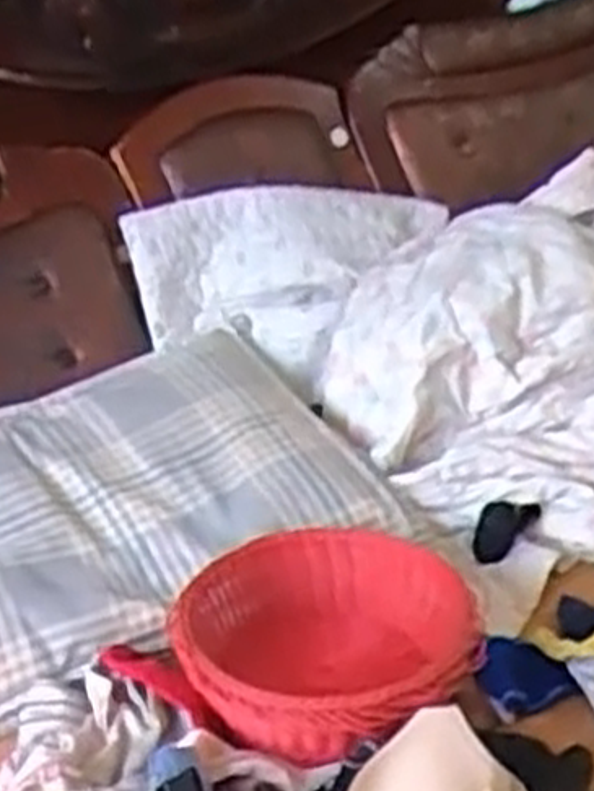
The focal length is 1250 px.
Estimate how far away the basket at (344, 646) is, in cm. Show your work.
Endpoints: (168, 634), (484, 634)
Physical span ≈ 29.8 cm
Apparent span = 484 − 168 = 316 px
Depth = focal length × physical span / apparent span = 1250 × 29.8 / 316 = 117.9 cm
